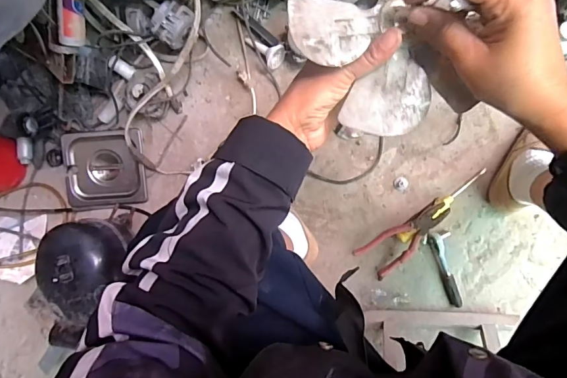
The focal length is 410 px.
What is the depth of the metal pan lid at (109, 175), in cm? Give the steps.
Edge pixels: (65, 170), (145, 171)
Real size ~ 17.1 cm
Size in the image = sqrt((145 - 65)**2 + (171 - 170)**2) = 80 px
Distance from the camera = focal length * real size / size in the image = 410 * 17.1 / 80 = 87.6 cm
